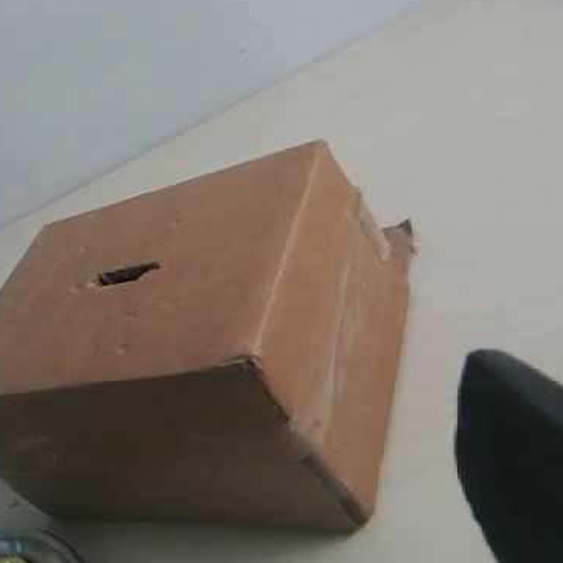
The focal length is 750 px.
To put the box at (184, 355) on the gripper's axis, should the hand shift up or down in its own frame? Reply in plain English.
Go down.
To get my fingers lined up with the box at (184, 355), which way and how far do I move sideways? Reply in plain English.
Around 0.4 centimetres to the right.
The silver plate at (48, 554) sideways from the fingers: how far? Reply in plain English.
6.2 centimetres to the left, approximately.
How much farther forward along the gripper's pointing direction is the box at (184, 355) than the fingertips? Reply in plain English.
About 14.0 centimetres, forward only.
